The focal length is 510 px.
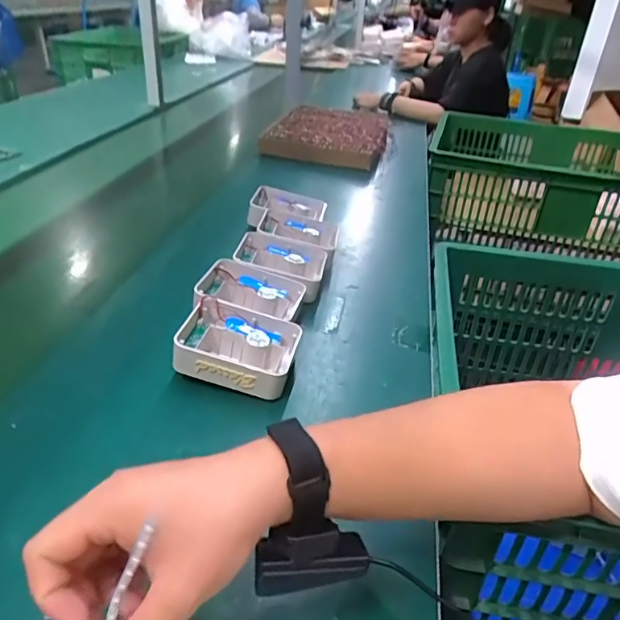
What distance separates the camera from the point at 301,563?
0.318 m

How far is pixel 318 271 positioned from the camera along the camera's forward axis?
0.763 metres

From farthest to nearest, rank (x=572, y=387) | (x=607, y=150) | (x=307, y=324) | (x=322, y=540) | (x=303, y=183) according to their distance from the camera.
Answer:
(x=607, y=150)
(x=303, y=183)
(x=307, y=324)
(x=572, y=387)
(x=322, y=540)

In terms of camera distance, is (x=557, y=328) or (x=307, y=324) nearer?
(x=307, y=324)

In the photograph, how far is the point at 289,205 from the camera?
2.998ft

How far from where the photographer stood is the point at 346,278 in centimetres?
79.1

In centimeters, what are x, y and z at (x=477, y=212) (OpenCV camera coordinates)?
(39.7, -23.2, 122.2)

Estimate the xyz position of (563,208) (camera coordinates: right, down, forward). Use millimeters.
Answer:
(559, -225, 1135)

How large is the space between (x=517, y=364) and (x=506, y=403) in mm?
500

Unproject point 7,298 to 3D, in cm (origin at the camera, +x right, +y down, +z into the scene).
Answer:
(-54.1, -2.1, 92.1)

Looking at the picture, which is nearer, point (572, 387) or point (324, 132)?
point (572, 387)

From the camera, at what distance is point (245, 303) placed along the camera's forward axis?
650 millimetres

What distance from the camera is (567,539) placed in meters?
0.401

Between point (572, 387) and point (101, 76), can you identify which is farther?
point (101, 76)

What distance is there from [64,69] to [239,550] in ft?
8.476

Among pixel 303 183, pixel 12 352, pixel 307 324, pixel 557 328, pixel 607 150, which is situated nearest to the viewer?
pixel 307 324

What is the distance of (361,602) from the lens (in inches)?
15.13

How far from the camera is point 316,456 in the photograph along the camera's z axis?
0.313 metres

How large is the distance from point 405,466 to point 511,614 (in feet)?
0.812

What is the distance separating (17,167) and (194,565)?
107.6 centimetres

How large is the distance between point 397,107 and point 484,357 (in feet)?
3.352

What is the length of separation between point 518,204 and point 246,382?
904 mm

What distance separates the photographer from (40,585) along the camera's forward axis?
27.4cm
